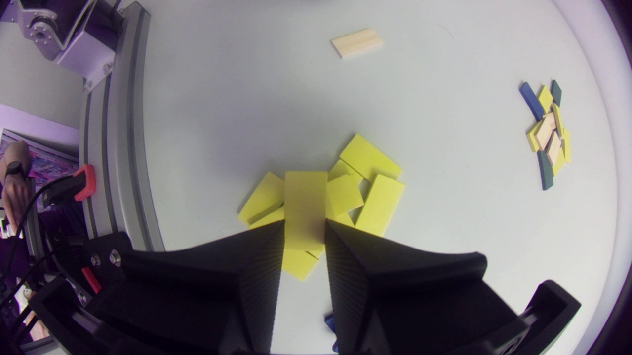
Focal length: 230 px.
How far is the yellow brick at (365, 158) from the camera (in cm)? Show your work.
Physical size: about 3.6 cm
Edges: (348, 145), (388, 177)
Apparent size = sqrt((388 - 348)^2 + (177 - 145)^2) = 51 px
Distance = focal length * physical size / apparent size = 230 * 3.6 / 51 = 16.2 cm
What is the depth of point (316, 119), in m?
0.162
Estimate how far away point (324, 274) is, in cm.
14.9
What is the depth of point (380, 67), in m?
0.163
